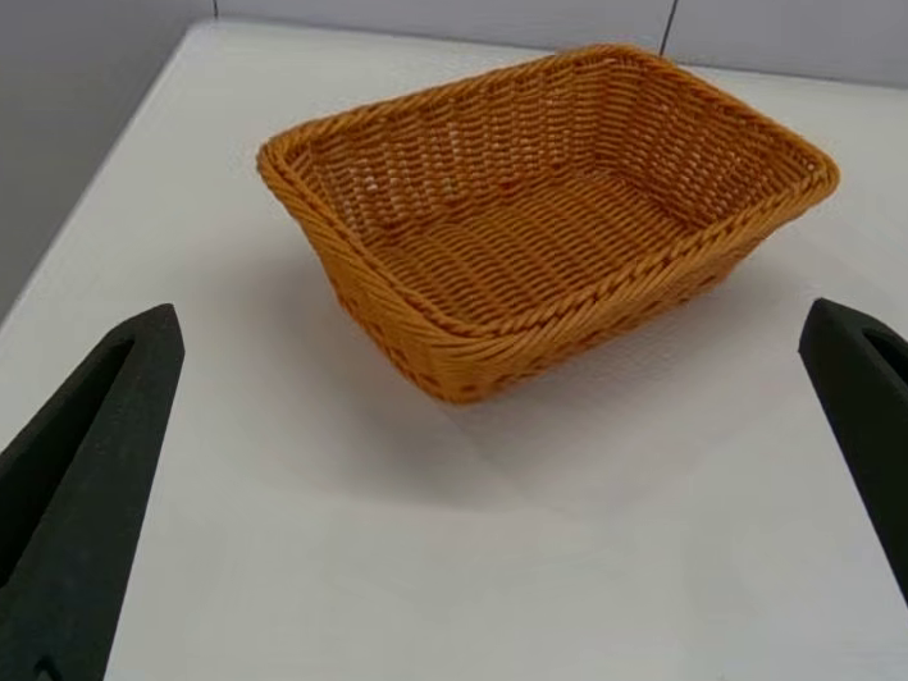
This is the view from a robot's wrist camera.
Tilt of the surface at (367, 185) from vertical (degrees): 14 degrees
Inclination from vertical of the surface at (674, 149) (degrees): 11 degrees
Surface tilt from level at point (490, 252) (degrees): 2 degrees
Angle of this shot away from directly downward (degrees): 46 degrees
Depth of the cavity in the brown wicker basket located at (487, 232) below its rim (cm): 8.4cm
